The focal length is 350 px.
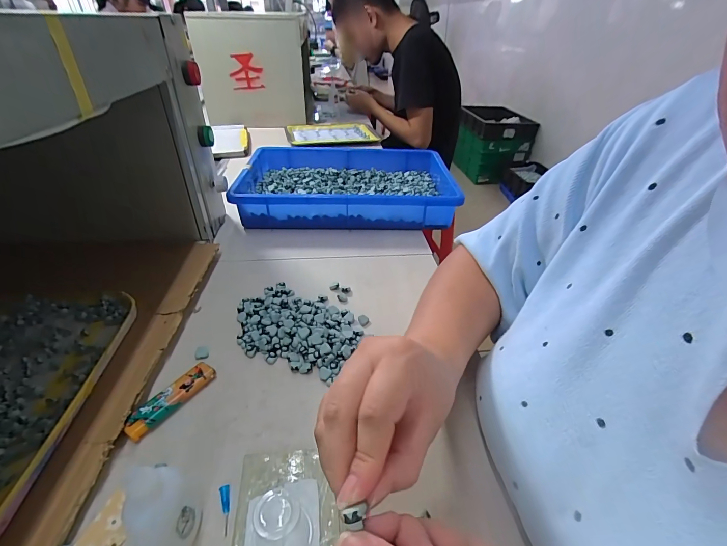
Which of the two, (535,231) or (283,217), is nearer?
(535,231)

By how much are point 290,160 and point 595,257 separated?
61.7 cm

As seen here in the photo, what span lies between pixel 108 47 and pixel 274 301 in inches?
10.79

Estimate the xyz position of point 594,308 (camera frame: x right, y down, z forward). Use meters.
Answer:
(0.145, 0.022, 0.217)

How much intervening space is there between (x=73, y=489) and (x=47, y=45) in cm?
29.5

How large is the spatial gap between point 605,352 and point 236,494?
26.1 cm

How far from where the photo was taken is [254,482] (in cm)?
25.2

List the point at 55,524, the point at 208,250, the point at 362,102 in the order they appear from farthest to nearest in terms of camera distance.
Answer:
the point at 362,102 → the point at 208,250 → the point at 55,524

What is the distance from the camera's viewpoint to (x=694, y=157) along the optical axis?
19.2 centimetres

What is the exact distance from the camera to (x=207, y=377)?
322mm

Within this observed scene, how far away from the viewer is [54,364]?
31.7 cm

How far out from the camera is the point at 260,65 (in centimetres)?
103.1

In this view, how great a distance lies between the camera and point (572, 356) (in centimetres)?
21.7

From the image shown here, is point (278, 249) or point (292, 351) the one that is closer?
point (292, 351)

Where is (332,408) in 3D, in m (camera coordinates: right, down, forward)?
(-0.016, 0.069, 0.176)

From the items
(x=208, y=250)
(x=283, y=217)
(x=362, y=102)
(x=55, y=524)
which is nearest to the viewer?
(x=55, y=524)

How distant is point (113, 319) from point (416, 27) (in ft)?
3.980

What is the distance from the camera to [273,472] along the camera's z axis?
0.258 m

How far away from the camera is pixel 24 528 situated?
21.7 centimetres

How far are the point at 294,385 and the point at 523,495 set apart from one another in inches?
7.95

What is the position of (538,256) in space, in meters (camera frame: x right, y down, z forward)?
(0.152, -0.014, 0.302)

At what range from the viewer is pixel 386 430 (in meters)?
0.166

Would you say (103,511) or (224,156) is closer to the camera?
(103,511)
